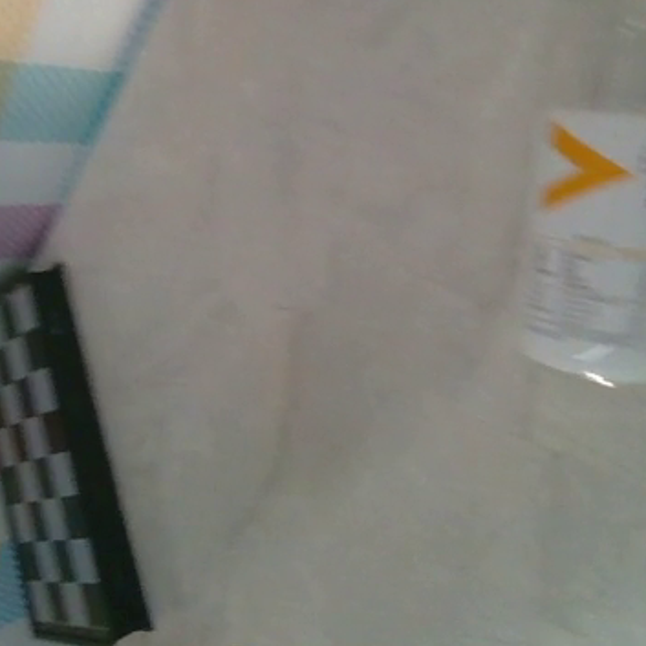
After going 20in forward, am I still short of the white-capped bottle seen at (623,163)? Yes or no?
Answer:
No
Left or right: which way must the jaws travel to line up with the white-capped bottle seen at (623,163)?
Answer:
From the hand's current position, the white-capped bottle seen at (623,163) is to the right.
